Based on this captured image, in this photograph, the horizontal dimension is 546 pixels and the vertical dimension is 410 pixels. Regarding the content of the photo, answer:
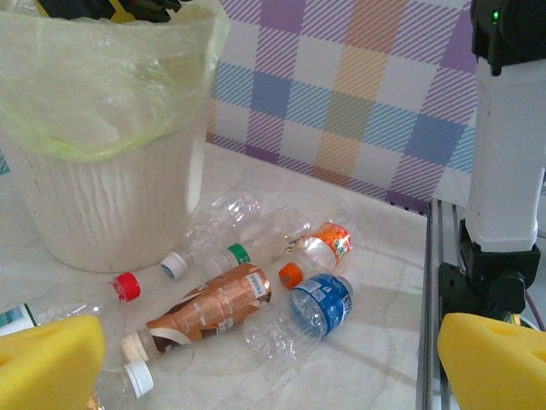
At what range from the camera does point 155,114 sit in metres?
0.314

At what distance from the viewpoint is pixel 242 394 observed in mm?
338

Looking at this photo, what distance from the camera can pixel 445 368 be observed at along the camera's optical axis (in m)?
0.092

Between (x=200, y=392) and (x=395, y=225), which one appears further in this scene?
(x=395, y=225)

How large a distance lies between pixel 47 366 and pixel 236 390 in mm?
310

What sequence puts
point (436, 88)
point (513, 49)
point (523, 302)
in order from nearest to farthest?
point (513, 49)
point (523, 302)
point (436, 88)

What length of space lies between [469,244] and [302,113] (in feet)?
1.481

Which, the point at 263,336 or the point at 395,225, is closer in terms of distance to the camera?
the point at 263,336

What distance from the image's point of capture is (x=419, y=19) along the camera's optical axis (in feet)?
1.866

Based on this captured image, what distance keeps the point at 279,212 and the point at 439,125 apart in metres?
0.372

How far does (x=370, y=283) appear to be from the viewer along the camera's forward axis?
485mm

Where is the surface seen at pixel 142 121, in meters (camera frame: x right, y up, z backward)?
(-0.117, 0.078, -0.310)

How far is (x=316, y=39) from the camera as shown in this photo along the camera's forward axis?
64.7 centimetres

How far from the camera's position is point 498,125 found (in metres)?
0.298

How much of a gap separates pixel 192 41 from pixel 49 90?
0.417 ft

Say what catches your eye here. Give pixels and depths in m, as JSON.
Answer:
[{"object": "blue-labelled bottle", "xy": [315, 308], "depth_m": 0.374}, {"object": "brown-labelled bottle", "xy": [212, 302], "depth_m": 0.356}, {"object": "orange-labelled bottle", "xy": [329, 243], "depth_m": 0.464}, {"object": "bin", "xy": [112, 196], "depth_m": 0.353}]

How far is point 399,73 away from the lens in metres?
0.621

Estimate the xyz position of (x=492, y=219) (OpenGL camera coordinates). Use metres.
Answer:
(0.236, -0.015, -0.349)
